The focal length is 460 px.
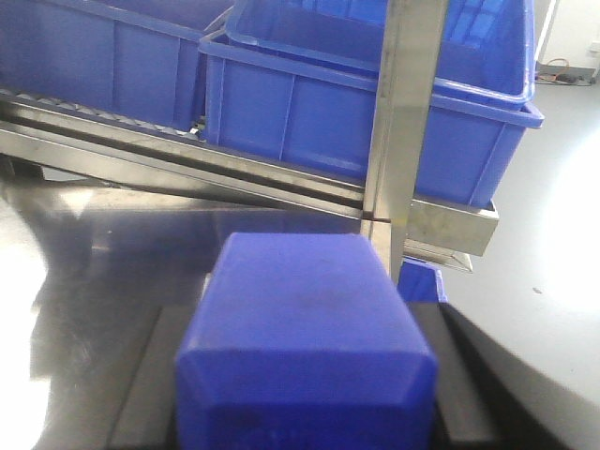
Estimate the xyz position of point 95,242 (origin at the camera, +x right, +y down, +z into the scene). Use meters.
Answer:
(-0.247, 0.039, 0.563)

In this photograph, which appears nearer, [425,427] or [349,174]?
[425,427]

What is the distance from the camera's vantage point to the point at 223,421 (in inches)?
2.82

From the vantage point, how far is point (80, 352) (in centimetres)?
41.5

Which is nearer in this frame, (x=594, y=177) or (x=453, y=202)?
(x=453, y=202)

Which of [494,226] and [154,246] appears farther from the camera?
[494,226]

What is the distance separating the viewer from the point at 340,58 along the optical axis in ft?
2.032

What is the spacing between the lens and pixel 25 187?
0.671m

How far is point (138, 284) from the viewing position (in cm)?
50.0

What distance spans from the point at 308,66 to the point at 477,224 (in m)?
0.324

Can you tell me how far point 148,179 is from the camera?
2.234 ft

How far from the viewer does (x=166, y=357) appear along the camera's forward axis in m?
0.088

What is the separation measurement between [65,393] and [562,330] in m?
1.553

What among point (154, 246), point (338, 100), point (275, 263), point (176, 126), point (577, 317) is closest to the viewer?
point (275, 263)

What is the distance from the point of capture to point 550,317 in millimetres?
1559

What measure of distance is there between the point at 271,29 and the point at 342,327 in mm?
825

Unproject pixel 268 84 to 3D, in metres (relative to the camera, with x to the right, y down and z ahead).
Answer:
(-0.043, -0.176, 0.648)

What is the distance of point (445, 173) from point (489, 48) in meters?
0.346

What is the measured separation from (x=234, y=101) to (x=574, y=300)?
1513 mm

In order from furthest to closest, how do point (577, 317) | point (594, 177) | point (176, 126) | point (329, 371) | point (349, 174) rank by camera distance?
1. point (594, 177)
2. point (577, 317)
3. point (176, 126)
4. point (349, 174)
5. point (329, 371)

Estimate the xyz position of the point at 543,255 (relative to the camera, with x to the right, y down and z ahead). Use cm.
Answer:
(98.2, 18.2, 187.7)

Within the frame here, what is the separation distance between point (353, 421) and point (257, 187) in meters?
0.616

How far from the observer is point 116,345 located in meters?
0.424
